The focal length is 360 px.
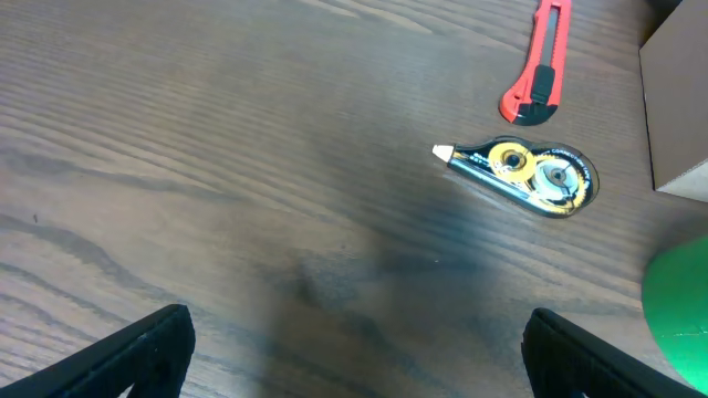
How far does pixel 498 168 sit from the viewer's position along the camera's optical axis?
247 mm

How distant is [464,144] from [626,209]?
0.386ft

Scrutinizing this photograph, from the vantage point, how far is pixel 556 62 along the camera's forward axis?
0.306 m

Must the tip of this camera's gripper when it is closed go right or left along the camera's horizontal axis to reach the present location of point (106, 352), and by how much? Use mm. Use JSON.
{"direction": "left", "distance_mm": 46}

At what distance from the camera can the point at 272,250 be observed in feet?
0.747

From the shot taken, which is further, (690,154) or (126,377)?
(690,154)

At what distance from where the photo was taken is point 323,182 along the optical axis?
25.2 cm

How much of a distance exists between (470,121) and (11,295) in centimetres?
32.6

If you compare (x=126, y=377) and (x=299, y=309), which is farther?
(x=299, y=309)

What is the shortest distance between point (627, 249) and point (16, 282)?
0.382m

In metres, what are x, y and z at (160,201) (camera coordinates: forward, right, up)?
(0.245, -0.135, -0.002)

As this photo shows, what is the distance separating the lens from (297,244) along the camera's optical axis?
229mm

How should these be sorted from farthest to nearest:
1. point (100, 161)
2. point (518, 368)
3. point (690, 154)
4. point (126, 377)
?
1. point (100, 161)
2. point (690, 154)
3. point (518, 368)
4. point (126, 377)

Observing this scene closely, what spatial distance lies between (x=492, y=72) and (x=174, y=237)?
28.2cm

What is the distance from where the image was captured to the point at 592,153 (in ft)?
0.875

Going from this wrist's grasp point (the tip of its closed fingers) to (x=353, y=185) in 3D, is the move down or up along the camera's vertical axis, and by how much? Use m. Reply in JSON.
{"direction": "up", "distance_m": 0.044}

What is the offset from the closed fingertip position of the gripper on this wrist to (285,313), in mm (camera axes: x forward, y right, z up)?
(113, -41, -32)

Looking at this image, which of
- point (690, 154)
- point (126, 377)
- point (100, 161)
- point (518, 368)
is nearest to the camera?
point (126, 377)

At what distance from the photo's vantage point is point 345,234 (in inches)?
9.17

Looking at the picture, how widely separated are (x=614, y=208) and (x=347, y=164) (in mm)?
186

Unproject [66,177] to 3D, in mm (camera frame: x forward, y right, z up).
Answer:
(254, -208, 16)

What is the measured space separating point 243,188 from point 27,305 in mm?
141

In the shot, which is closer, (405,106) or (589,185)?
(589,185)

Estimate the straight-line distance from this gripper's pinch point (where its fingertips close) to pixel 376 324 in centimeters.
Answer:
11.7

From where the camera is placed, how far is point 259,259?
22.5 cm

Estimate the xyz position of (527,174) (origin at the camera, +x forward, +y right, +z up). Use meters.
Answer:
(0.244, 0.115, 0.017)

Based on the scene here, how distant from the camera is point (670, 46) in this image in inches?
10.34
